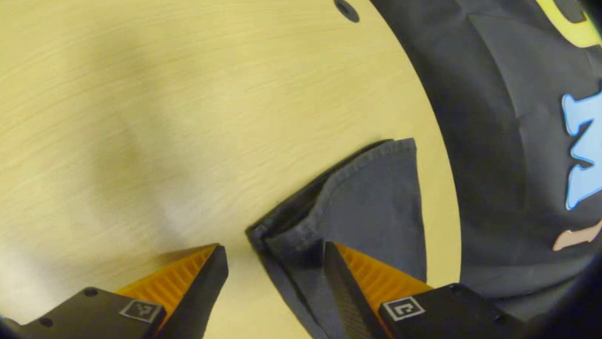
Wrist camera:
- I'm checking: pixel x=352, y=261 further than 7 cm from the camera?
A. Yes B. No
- A. Yes
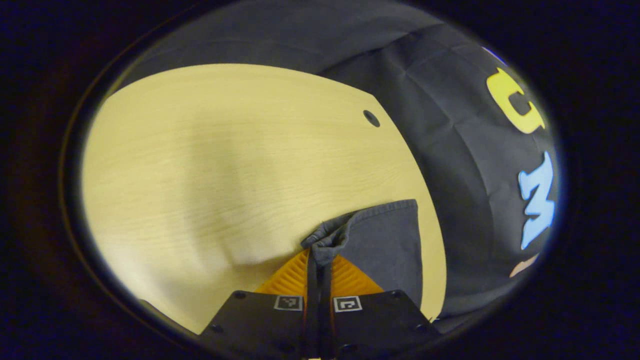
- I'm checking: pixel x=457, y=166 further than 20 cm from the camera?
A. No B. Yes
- B. Yes
